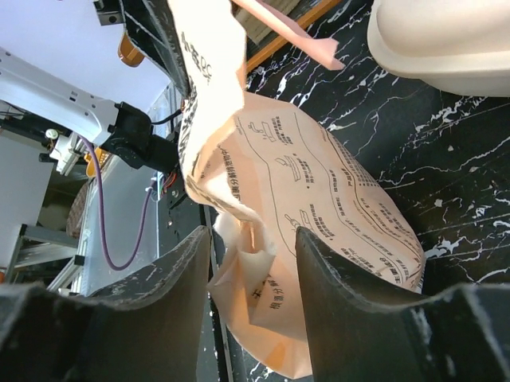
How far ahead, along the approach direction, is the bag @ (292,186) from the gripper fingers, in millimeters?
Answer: 56 mm from the fingertips.
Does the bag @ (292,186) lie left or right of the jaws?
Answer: Going by the photo, right.
